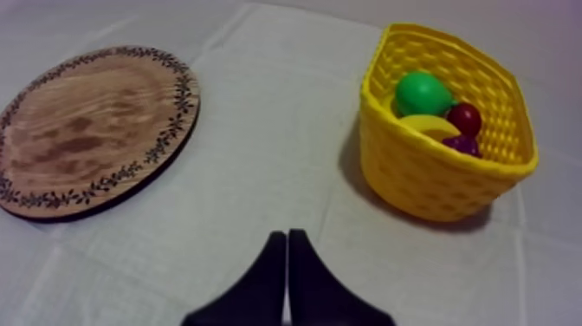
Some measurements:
1. Report the point-to-point distance between point <55, 273> and the point at pixel <423, 93>. (in inches)
16.8 inches
2. What is the distance between the camera and the yellow basket at pixel <434, 177> (inches)?
10.2 inches
3. In terms of distance from the camera, does point <423, 227> exceed the point at pixel <423, 93>? Return a boolean.
False
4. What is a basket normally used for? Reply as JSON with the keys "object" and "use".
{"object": "basket", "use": "holding or carrying things"}
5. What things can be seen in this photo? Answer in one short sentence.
There is a round wooden board, a yellow basket holding colorful fruit-like items, a pale cloth-like surface and the dark gripper fingers.
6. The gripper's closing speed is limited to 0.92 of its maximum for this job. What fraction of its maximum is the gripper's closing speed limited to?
0.92 of its maximum
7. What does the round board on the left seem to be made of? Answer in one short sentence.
It seems to be made of wood.
8. Measure how far point <79, 250> and point <423, 227> are from each other. (in inches)
12.9 inches
